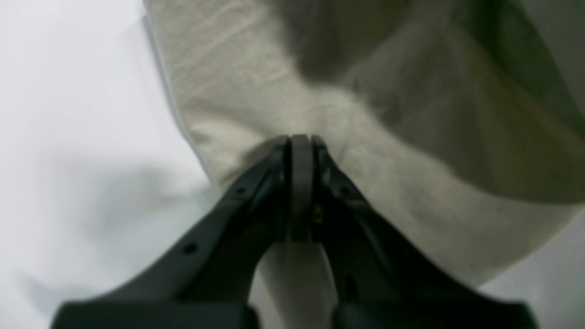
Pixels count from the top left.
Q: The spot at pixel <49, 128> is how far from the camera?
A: 0.128 m
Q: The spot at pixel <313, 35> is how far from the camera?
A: 0.126 m
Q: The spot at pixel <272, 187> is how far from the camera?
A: 0.091 m
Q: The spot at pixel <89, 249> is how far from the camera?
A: 0.130 m
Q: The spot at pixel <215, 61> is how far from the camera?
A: 0.124 m
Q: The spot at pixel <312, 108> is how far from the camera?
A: 0.128 m
